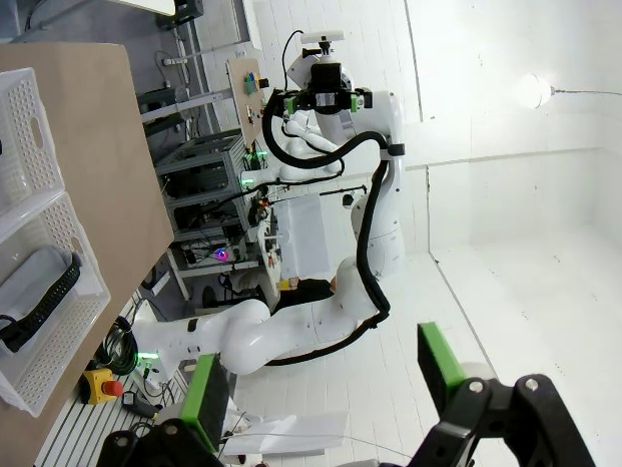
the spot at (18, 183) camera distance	0.45 meters
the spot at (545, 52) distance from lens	3.01 meters
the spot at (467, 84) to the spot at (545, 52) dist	1.07 meters
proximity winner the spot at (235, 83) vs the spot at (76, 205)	The spot at (76, 205)
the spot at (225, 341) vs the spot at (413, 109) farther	The spot at (413, 109)
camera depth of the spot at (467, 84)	3.29 meters
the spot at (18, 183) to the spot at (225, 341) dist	0.60 meters
